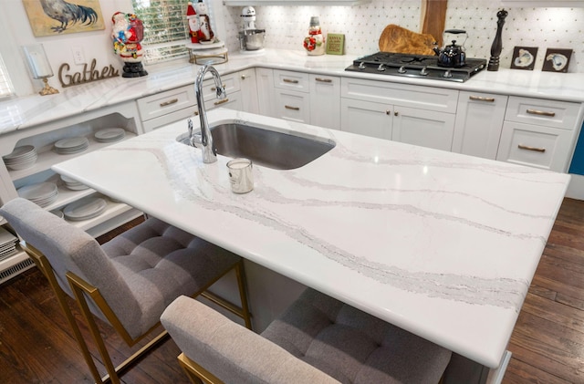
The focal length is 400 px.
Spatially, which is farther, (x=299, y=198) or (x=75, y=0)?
(x=75, y=0)

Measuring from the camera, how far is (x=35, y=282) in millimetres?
2422

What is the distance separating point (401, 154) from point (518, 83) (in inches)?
63.2

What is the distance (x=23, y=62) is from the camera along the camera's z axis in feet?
8.86

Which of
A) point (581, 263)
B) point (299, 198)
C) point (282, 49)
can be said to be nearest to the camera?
point (299, 198)

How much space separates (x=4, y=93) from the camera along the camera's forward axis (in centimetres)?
268

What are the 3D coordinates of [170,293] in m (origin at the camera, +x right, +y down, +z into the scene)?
(-0.41, 0.34, 1.36)

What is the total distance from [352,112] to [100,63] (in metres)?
2.03

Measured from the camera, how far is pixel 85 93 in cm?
283

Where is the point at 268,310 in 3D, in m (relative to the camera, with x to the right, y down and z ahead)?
(-0.10, 0.49, 1.67)

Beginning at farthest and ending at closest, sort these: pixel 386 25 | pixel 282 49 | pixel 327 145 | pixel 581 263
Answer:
pixel 282 49, pixel 386 25, pixel 581 263, pixel 327 145

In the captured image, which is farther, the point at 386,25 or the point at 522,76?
the point at 386,25

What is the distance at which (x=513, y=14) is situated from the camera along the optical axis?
9.62 ft

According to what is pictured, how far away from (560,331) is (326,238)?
1.48 m

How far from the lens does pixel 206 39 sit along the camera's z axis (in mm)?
3691

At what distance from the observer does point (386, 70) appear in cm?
305

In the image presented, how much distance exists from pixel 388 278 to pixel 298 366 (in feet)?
1.17

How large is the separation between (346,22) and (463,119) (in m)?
1.58

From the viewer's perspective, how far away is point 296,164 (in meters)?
1.93

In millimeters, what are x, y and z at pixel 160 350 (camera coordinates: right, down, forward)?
(-625, 752, 1911)

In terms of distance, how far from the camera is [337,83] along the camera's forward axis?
327 centimetres

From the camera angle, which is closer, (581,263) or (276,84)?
(581,263)

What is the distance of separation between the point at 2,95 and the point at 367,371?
2.88 metres
